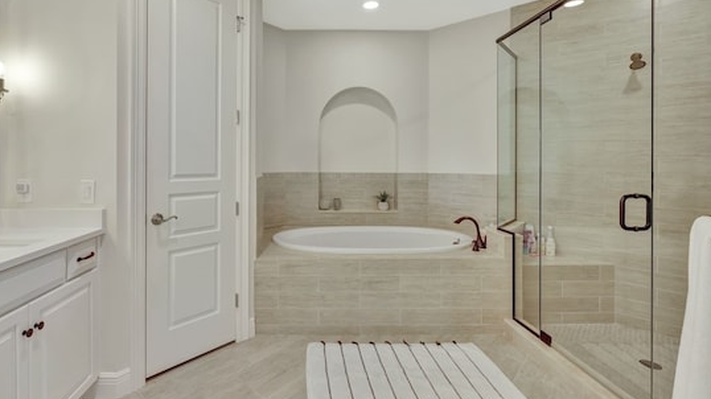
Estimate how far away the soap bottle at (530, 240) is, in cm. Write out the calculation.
Edge pixels: (529, 223), (529, 254)
Real size ≈ 23.1 cm
Size in pixels = 254 − 223 = 31 px
Focal length ≈ 370 px
Distance from the camera = focal length × real size / size in pixels = 370 × 23.1 / 31 = 275.7 cm
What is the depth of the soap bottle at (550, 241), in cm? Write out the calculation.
Edge pixels: (550, 226), (550, 256)
Real size ≈ 22.5 cm
Size in pixels = 256 − 226 = 30 px
Distance from the camera = focal length × real size / size in pixels = 370 × 22.5 / 30 = 277.5 cm
